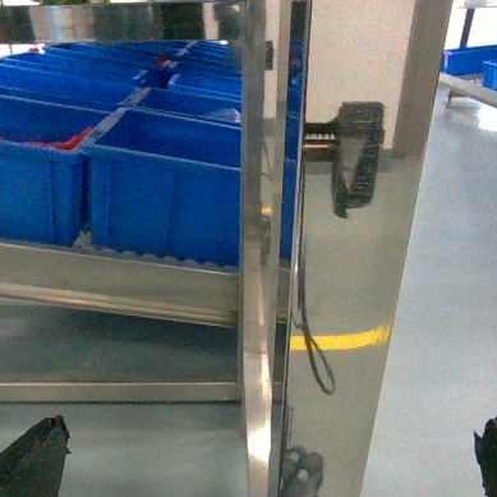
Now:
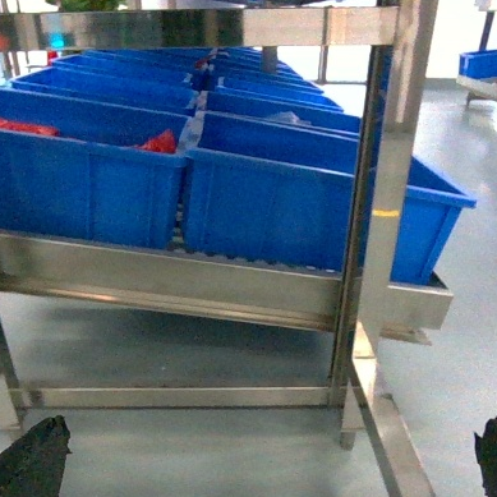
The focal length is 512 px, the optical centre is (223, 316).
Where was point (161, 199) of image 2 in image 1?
[61, 196]
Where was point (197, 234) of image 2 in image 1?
[100, 230]
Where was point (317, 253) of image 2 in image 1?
[226, 249]
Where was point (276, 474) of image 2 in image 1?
[178, 470]
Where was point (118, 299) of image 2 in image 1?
[24, 295]
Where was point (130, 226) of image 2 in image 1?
[34, 223]
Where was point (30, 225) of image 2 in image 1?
out of view
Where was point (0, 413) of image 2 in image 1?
out of view
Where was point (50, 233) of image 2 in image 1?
out of view
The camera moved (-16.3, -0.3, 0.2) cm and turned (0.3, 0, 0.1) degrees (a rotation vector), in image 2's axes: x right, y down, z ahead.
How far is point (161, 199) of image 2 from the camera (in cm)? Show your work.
Same point in image 1: (61, 196)
Lens distortion: small
With the camera's turn undone = (61, 196) rotated by (-0.3, 0, -0.1) degrees = (61, 199)
Disparity in x = 61 - 161 = -100 px
Pixels from centre = 61 - 223 = -162 px
Depth = (focal length · move right - pixels from centre · move ahead) / disparity = (512 · (-16.3) - (-162) · 0.2) / (-100) = (-8345.6 - (-32.4)) / (-100) = -8313.2 / (-100) = 83.1 cm
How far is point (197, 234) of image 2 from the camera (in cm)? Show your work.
Same point in image 1: (100, 230)
Lens distortion: small
With the camera's turn undone = (100, 230) rotated by (-0.3, 0, -0.1) degrees = (100, 233)
Disparity in x = 100 - 197 = -97 px
Pixels from centre = 100 - 223 = -123 px
Depth = (focal length · move right - pixels from centre · move ahead) / disparity = (512 · (-16.3) - (-123) · 0.2) / (-97) = (-8345.6 - (-24.6)) / (-97) = -8321 / (-97) = 85.8 cm
